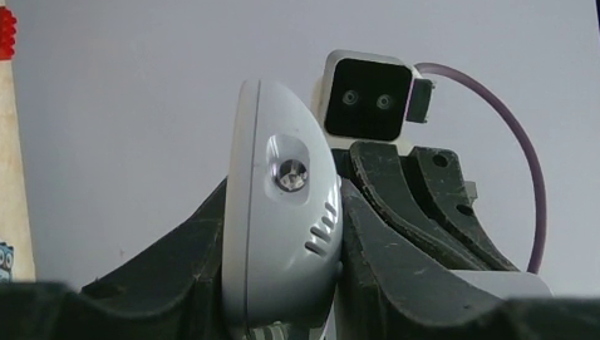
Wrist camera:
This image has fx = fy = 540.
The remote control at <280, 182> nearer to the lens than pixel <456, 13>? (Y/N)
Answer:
Y
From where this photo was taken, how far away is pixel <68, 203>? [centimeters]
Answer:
80.7 cm
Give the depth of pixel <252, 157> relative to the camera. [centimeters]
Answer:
9.5 cm
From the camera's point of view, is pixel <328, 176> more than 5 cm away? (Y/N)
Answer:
Y
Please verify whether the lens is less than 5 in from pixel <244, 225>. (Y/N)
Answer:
Y
